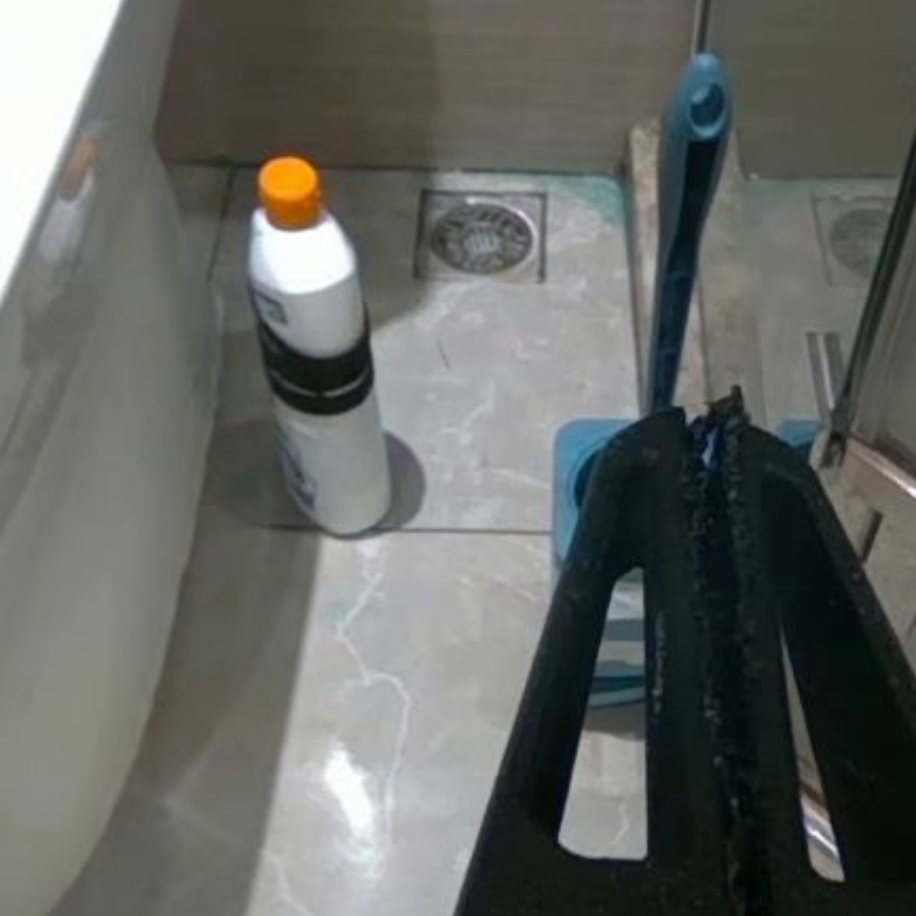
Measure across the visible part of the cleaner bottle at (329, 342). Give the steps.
True size ≈ 6.1 cm
Endpoints: (263, 355), (367, 336)
Size in pixels = sqrt((367 - 263)^2 + (355 - 336)^2) = 106 px
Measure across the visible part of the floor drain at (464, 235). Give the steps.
True size ≈ 9.6 cm
Endpoints: (420, 234), (541, 237)
Size in pixels = sqrt((541 - 420)^2 + (237 - 234)^2) = 121 px
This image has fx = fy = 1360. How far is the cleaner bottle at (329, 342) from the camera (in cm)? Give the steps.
Depth = focal length * true size / size in pixels = 1360 * 6.1 / 106 = 78.3 cm
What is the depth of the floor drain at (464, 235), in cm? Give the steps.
Depth = focal length * true size / size in pixels = 1360 * 9.6 / 121 = 107.9 cm
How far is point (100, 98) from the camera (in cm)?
54.1
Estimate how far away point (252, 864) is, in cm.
76.5
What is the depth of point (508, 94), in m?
1.05
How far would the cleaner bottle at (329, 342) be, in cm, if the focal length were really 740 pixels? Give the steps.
Depth = focal length * true size / size in pixels = 740 * 6.1 / 106 = 42.6 cm
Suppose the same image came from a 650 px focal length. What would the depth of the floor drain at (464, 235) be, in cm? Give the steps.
Depth = focal length * true size / size in pixels = 650 * 9.6 / 121 = 51.6 cm
